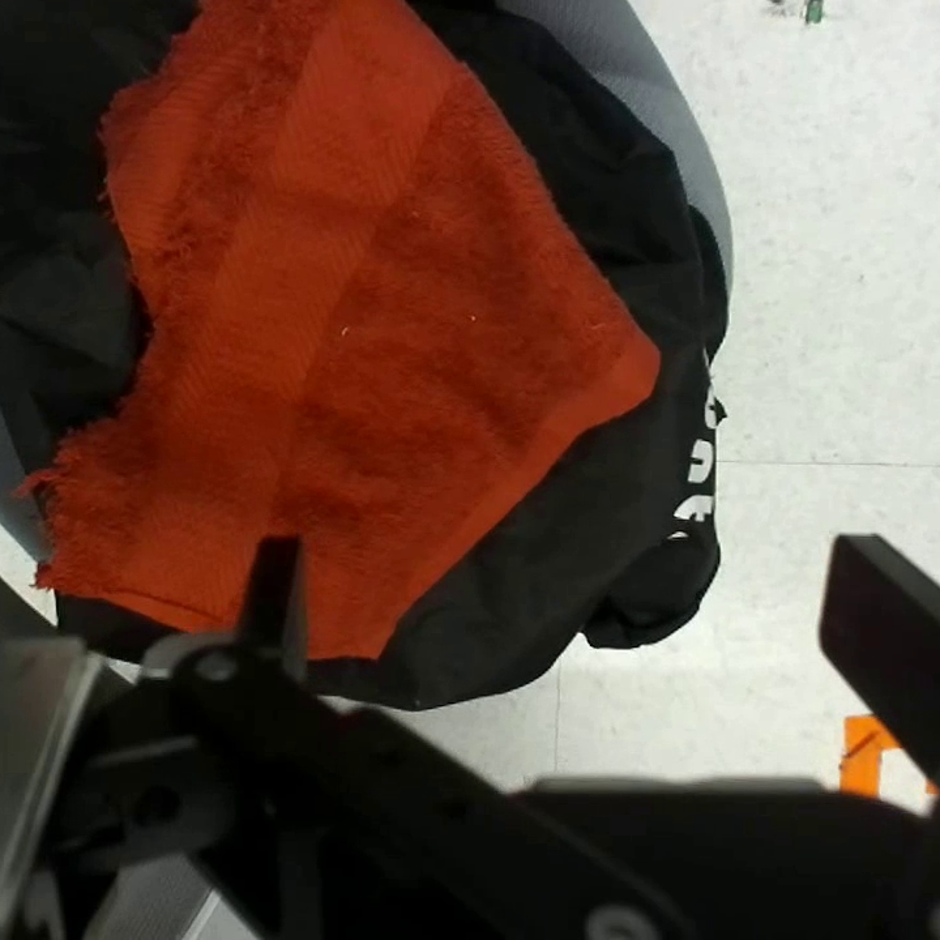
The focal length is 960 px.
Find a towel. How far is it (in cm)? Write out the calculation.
Position in the image: (397, 347)
Edge pixels: (107, 174), (467, 549)
Span in the image = √((467 - 107)² + (549 - 174)²) = 520 px
Physical span ≈ 22.6 cm
Distance = focal length × physical span / span in the image = 960 × 22.6 / 520 = 41.7 cm
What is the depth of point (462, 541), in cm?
45.2
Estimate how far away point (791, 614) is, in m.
1.173
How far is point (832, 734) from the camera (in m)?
1.196
